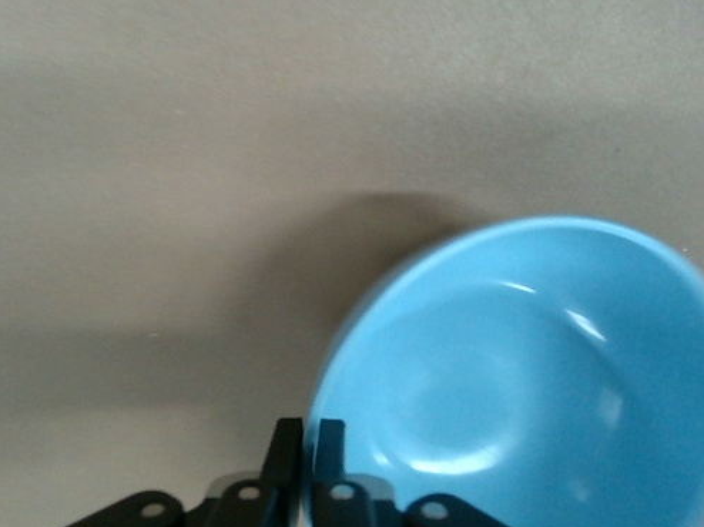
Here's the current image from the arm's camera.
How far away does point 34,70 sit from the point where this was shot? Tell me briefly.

Around 15.5 centimeters.

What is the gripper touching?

The rim of a blue bowl

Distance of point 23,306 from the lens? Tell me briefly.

Around 17.7 centimeters.

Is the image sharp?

No, the image looks somewhat soft and blurry.

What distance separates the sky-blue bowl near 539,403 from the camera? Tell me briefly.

Estimated at 19.8 centimeters.

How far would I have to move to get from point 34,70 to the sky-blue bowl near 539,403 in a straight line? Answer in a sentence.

It comes to 19.4 centimeters.

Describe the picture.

A black gripper has its fingers at the edge of a shiny blue bowl on a plain greyish-beige surface.

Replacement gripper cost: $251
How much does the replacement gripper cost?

The replacement gripper costs $251.

